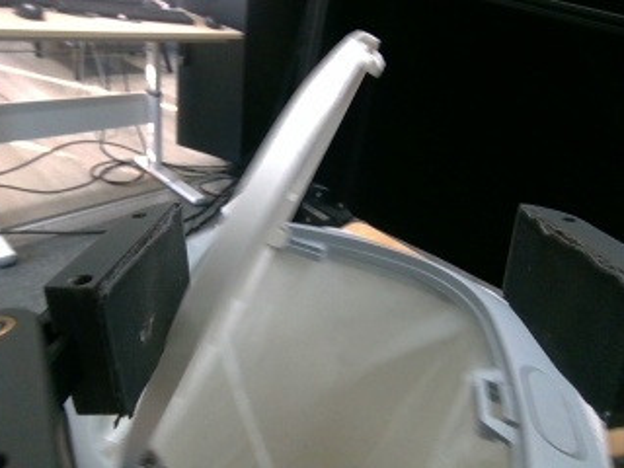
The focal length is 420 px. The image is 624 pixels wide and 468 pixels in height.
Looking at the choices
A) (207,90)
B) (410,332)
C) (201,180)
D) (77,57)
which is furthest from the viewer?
(77,57)

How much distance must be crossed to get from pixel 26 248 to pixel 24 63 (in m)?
2.064

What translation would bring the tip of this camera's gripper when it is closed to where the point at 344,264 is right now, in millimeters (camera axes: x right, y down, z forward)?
(13, 23, 157)

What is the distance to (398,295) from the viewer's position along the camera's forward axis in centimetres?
26.3

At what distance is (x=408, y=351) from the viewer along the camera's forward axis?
0.266 meters

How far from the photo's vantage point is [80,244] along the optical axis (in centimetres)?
152.8

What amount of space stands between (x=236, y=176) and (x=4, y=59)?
2.003 m

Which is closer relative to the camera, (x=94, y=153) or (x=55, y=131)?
(x=55, y=131)

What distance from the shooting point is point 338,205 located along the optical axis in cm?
186.1

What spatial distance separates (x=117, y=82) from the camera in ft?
8.463

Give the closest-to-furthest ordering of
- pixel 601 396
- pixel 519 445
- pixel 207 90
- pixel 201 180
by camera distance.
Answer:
pixel 601 396, pixel 519 445, pixel 207 90, pixel 201 180

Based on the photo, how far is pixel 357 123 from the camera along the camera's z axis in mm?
1548

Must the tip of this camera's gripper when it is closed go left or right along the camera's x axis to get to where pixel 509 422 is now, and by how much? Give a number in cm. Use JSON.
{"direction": "right", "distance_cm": 7.3}

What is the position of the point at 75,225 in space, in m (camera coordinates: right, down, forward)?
(-0.896, -0.033, 1.617)

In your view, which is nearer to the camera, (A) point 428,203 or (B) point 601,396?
(B) point 601,396

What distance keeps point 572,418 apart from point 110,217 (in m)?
1.782

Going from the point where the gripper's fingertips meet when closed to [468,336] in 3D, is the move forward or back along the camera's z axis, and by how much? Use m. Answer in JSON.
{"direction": "forward", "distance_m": 0.122}

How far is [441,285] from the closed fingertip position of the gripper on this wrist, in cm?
15.9

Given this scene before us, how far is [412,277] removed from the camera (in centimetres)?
25.6

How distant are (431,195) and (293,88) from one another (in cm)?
67.5

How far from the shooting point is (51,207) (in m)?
1.689

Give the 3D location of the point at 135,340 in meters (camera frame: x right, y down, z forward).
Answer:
(-0.033, 0.020, 0.079)

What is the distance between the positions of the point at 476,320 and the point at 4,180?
6.850 feet

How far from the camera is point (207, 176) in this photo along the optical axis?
6.999 feet

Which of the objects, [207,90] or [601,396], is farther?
[207,90]

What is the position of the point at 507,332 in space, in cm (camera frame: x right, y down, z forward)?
(9.7, 4.9, 20.7)

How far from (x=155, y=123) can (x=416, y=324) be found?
1930 millimetres
